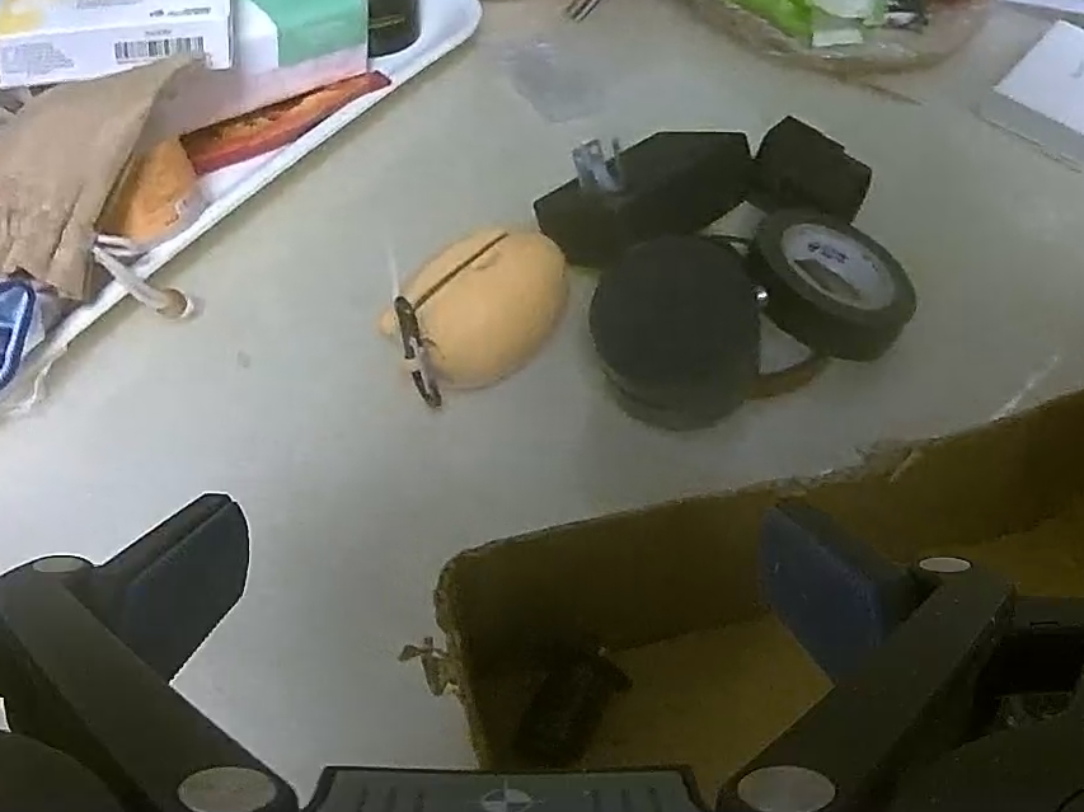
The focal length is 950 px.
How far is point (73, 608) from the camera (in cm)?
8.7
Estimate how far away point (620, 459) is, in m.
0.331
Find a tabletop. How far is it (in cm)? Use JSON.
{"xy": [285, 440], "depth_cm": 33.6}
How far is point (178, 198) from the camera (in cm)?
37.9
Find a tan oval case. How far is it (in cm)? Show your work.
Pixel: (482, 306)
Edges: (445, 246), (527, 361)
Apparent span = √((527 − 445)² + (361 − 246)²) = 141 px
Physical span ≈ 5.2 cm
Depth = focal length × physical span / apparent span = 950 × 5.2 / 141 = 35.0 cm
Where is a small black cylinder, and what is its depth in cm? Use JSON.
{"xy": [812, 173], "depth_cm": 39.8}
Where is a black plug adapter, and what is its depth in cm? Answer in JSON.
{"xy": [647, 192], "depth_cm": 36.5}
